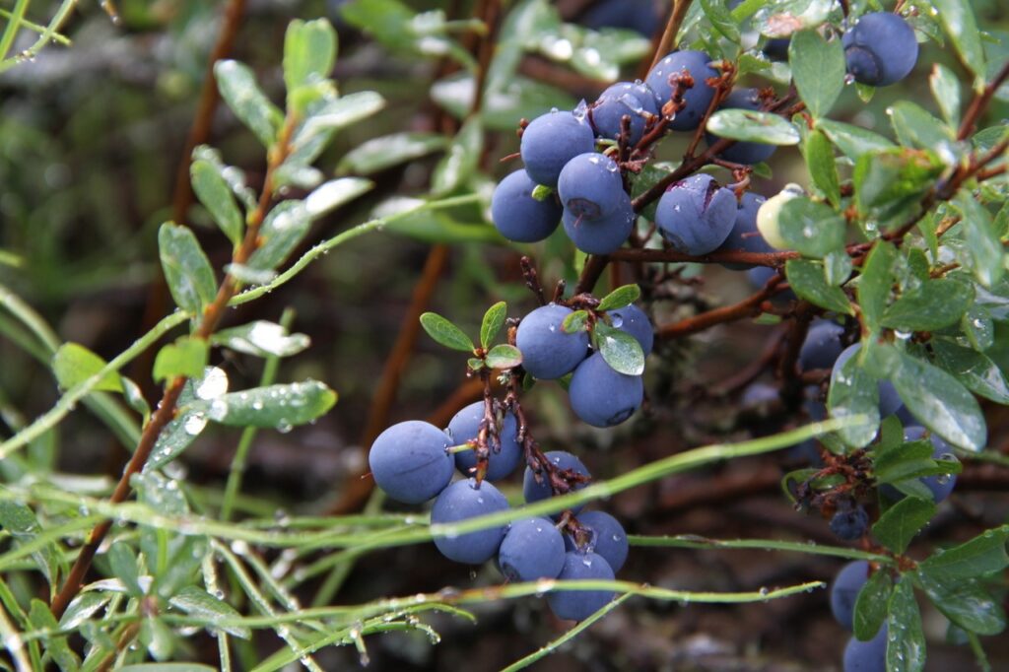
**Find the depth of pixel [687, 29].**
206 millimetres.

**Depth estimate for the blueberry @ [464, 509], please.**
188 millimetres.

**Compute the depth of the green leaf @ [274, 406] in camera coordinates.**
178 millimetres.

**How far apart, point to point, are the blueberry @ [464, 509] and the green leaf @ [274, 406]?**
28 millimetres.

**From where this photo was taken, how far away is pixel [553, 366]?**
193 millimetres.

